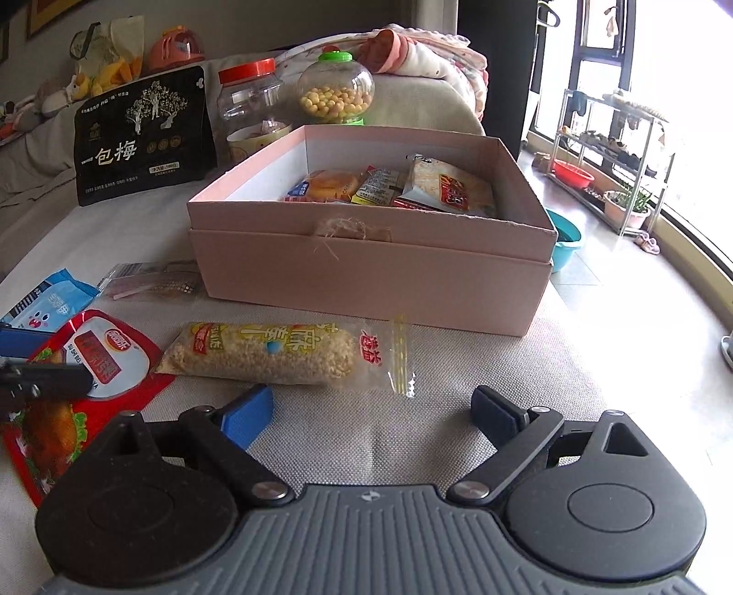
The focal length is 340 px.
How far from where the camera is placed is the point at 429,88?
370 millimetres

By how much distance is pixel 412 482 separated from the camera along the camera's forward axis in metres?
0.126

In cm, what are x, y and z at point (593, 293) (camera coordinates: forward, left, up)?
(119.7, -91.8, 6.3)

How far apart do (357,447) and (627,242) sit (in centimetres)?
215.6

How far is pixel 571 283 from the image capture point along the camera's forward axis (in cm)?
123.4

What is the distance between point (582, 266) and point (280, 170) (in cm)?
149.3

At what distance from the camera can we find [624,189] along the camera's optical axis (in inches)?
67.31

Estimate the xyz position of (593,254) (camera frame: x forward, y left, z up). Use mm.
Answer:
(1435, -1112, 271)

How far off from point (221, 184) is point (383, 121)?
0.872 feet

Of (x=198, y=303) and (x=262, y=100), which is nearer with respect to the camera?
(x=198, y=303)

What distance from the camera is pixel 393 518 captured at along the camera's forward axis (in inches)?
1.93

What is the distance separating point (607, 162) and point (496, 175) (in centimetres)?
252.3

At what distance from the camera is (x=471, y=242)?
0.505 ft

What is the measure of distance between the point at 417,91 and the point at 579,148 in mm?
2765

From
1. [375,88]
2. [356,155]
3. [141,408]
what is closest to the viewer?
[141,408]

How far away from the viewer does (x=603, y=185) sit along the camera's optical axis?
6.445 ft

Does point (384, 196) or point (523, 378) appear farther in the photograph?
point (384, 196)

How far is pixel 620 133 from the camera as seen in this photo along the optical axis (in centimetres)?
170.3

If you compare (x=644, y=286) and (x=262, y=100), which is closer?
(x=262, y=100)

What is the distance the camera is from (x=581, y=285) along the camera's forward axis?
1.230 metres

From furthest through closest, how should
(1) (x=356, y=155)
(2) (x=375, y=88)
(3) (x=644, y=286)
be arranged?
(3) (x=644, y=286), (2) (x=375, y=88), (1) (x=356, y=155)

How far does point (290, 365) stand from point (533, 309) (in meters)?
0.129

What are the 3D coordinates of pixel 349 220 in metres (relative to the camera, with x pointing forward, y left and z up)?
(0.159, 0.010, 0.042)
